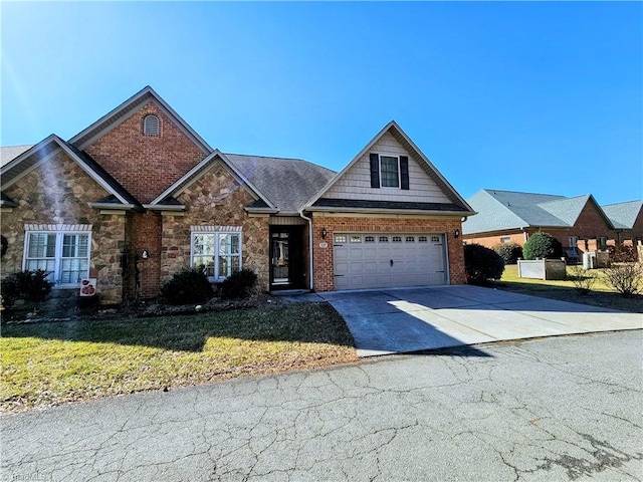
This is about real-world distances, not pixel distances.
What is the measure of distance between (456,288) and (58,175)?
1451 centimetres

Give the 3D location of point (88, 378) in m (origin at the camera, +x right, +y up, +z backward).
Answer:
(-3.38, -1.99, -4.37)

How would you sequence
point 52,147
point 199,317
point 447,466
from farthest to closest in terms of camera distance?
point 52,147
point 199,317
point 447,466

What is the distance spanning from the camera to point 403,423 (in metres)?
3.15

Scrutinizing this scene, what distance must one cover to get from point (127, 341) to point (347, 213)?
8215 mm

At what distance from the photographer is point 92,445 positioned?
114 inches

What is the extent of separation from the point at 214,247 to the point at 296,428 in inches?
340

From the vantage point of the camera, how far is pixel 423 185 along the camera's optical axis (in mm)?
13289

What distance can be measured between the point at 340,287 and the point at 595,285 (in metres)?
11.2

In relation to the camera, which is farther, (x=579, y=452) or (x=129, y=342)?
(x=129, y=342)

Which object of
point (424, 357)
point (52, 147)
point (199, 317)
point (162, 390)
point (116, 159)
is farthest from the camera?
point (116, 159)

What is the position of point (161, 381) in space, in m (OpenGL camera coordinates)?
(-2.29, -2.00, -4.29)

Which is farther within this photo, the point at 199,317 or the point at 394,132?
the point at 394,132

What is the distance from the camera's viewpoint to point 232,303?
9250 mm

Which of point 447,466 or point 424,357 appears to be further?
point 424,357

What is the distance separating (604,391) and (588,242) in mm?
27143

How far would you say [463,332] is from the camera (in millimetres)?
6359

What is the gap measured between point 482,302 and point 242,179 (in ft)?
30.0

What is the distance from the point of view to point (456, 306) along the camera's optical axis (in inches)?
348

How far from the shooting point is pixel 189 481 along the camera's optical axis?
242 centimetres

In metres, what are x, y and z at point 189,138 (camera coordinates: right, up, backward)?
(-5.40, 4.21, -12.27)

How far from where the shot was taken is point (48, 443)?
117 inches

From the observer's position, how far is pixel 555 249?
72.8 feet
